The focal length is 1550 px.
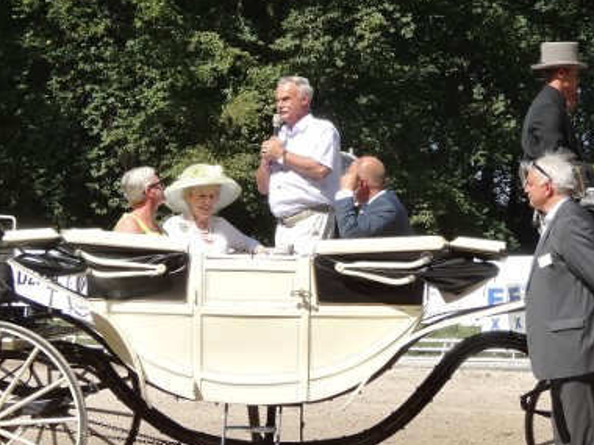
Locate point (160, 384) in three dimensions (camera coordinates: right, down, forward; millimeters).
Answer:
(-673, 800, 7656)

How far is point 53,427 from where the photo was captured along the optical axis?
8063 mm

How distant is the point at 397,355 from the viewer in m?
7.55

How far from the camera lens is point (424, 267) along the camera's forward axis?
7533 mm

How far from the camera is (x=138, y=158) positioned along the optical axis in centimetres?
2810

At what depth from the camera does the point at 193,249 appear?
7.78 meters

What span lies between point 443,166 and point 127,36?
641 cm

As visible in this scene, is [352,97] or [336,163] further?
[352,97]

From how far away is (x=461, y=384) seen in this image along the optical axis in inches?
619

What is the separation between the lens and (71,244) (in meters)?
7.79

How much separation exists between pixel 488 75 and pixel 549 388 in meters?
23.5

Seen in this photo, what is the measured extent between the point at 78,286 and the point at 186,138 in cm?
1214

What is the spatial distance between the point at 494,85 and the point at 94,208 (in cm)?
831

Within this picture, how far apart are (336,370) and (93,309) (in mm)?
1244

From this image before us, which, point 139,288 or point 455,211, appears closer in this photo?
point 139,288

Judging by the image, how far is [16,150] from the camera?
1181 inches

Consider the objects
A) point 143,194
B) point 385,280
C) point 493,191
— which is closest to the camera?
point 385,280

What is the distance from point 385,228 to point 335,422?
3.93 m

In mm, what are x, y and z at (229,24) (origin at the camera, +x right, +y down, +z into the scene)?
(-1224, -3574, 27828)

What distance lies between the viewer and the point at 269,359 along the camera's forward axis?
25.0 ft

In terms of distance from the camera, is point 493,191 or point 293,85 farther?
point 493,191

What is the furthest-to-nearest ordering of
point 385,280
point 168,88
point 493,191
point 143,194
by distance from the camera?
point 493,191
point 168,88
point 143,194
point 385,280

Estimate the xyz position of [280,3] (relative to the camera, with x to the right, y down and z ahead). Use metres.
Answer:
(-0.30, -4.00, 28.24)
